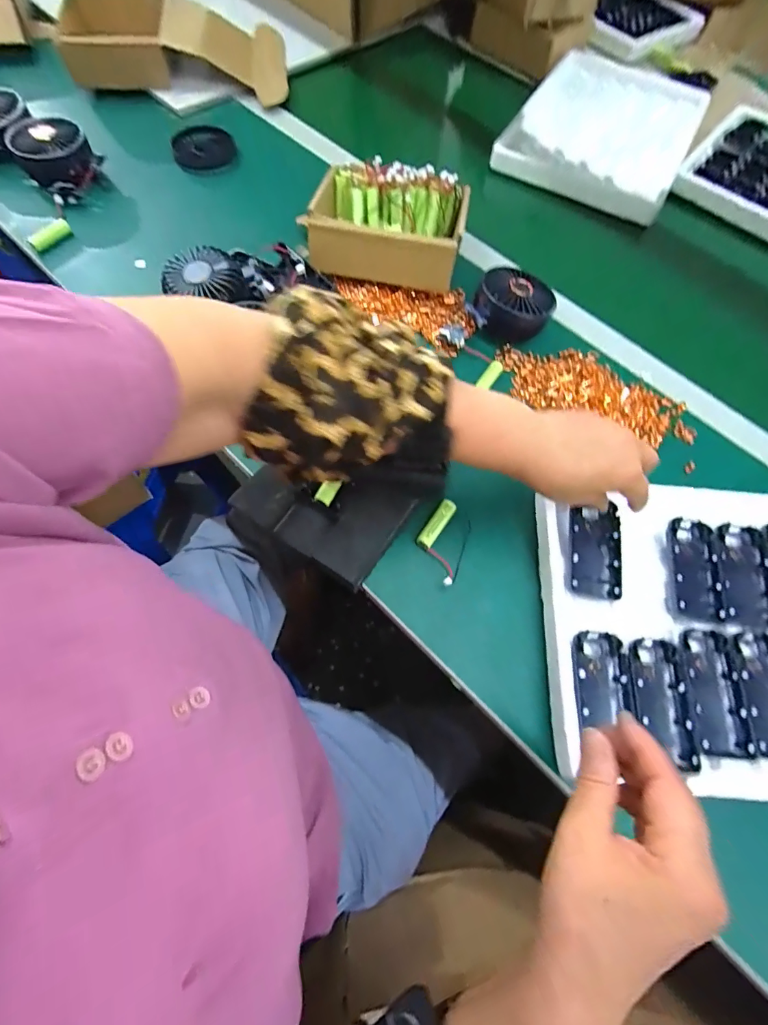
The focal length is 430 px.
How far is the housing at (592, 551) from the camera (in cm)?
37.9
